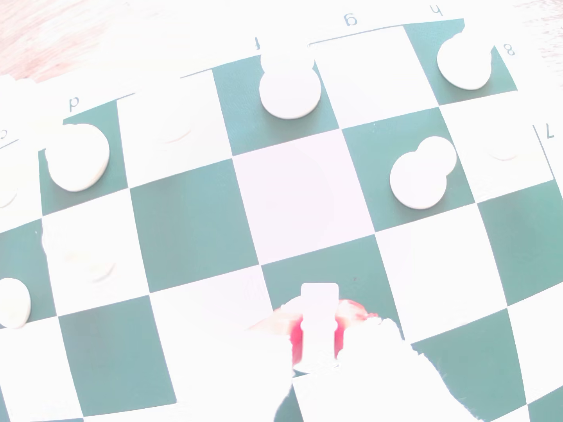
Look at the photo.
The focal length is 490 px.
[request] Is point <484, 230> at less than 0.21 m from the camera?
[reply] Yes.
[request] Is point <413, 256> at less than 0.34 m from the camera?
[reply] Yes.
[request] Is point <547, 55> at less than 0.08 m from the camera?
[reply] No.
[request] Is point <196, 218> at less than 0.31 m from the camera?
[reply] Yes.
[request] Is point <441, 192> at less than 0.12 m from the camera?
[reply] No.
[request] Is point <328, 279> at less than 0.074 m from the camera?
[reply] No.
